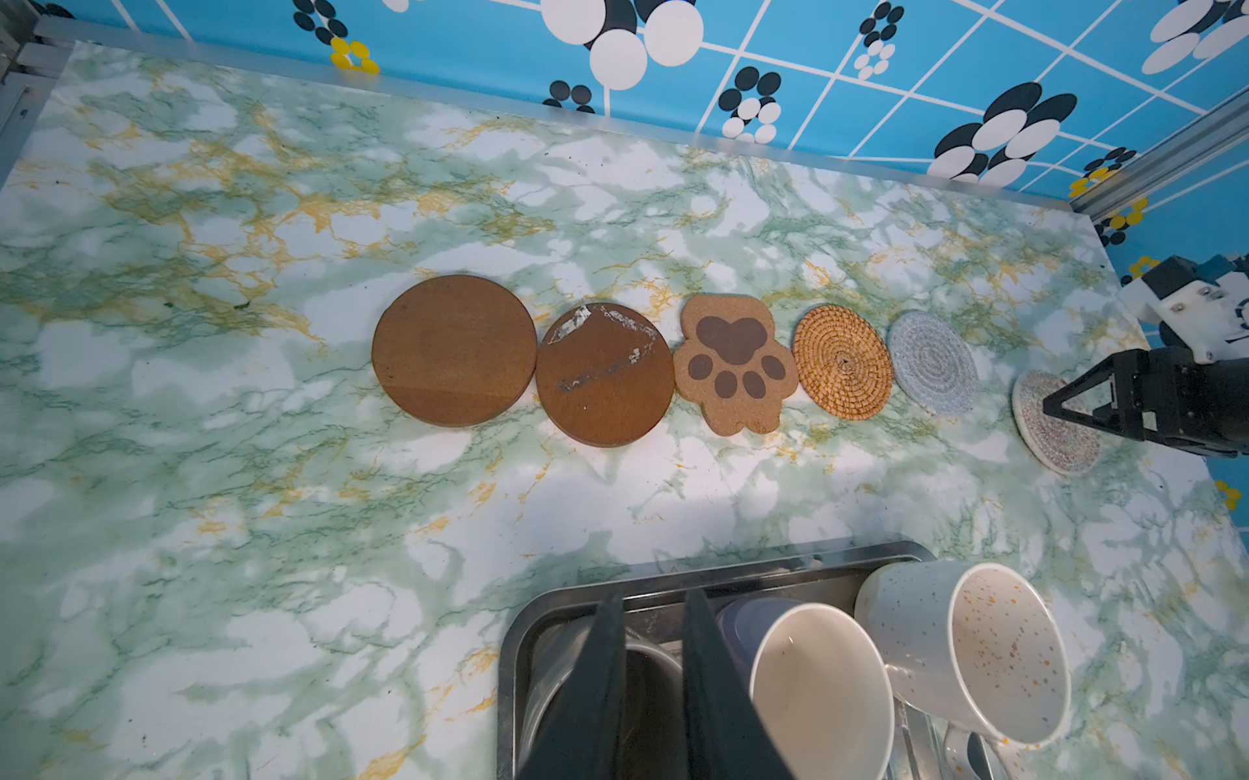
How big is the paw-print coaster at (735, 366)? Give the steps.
Actual size ~ 11.9 cm
Edges: (736, 296), (736, 433)
Apparent size = 433 - 296 = 137 px
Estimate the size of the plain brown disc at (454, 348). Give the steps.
Actual size ~ 10.9 cm
Edges: (454, 275), (454, 426)
Apparent size = 426 - 275 = 151 px
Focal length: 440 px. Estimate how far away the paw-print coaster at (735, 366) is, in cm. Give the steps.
Depth = focal length * actual size / apparent size = 440 * 11.9 / 137 = 38.2 cm
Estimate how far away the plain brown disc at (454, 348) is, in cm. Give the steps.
Depth = focal length * actual size / apparent size = 440 * 10.9 / 151 = 31.8 cm
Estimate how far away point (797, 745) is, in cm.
27.1
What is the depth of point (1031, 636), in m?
0.29
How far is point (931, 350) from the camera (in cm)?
44.6
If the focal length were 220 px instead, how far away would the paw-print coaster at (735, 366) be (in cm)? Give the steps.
Depth = focal length * actual size / apparent size = 220 * 11.9 / 137 = 19.1 cm
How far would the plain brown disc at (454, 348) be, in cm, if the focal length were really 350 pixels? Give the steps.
Depth = focal length * actual size / apparent size = 350 * 10.9 / 151 = 25.3 cm
